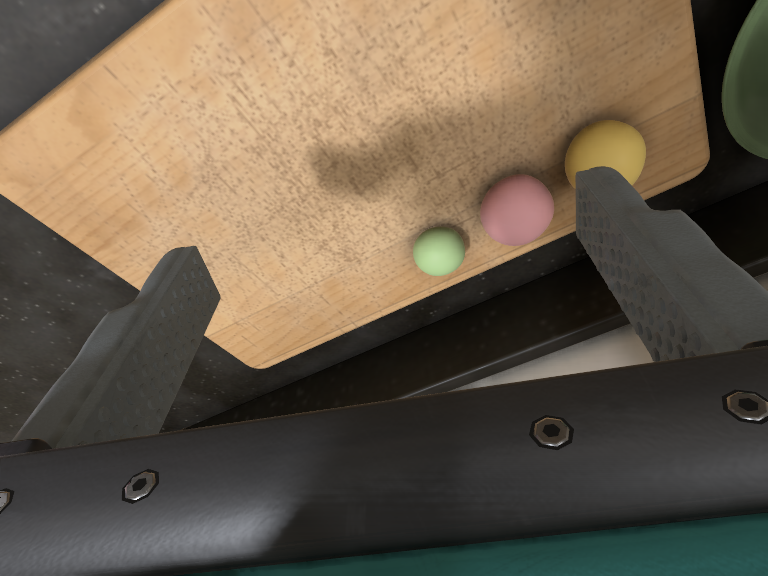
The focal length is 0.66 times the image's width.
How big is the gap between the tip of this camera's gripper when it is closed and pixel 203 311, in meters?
0.056

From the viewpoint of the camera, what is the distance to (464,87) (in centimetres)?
22.2

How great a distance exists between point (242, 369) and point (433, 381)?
14.5 centimetres

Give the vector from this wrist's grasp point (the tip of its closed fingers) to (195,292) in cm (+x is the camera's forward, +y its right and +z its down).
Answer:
(-0.4, -5.4, 1.6)

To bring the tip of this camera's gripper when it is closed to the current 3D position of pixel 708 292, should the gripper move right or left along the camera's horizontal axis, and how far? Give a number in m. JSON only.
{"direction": "right", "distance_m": 0.056}

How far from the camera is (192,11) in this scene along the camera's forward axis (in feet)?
0.630

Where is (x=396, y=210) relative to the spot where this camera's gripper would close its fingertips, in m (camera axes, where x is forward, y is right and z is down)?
(0.114, 0.006, -0.026)

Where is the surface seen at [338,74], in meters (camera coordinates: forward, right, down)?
(0.213, -0.019, -0.088)

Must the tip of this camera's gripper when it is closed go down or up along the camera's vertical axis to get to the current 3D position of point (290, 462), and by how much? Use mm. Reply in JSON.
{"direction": "down", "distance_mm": 36}

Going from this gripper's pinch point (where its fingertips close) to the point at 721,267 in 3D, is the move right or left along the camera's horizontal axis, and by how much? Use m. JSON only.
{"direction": "right", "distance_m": 0.061}

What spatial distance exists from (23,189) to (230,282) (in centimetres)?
10.6

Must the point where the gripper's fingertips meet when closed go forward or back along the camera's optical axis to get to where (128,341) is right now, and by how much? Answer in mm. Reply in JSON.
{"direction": "back", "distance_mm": 35}

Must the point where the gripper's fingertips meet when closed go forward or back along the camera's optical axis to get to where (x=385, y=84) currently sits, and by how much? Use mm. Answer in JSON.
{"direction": "forward", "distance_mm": 66}

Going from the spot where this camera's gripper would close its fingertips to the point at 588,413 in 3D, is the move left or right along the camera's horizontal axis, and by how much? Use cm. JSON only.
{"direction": "right", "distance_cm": 2.3}

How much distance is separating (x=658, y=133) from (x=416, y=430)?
241 mm

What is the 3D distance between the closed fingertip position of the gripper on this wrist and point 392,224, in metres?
0.123

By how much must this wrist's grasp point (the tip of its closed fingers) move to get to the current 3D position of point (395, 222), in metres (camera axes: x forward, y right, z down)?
(0.120, 0.006, -0.020)

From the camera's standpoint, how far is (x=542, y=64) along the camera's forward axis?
21.7 centimetres

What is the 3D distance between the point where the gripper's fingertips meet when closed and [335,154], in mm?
103

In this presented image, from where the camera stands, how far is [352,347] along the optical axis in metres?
0.371
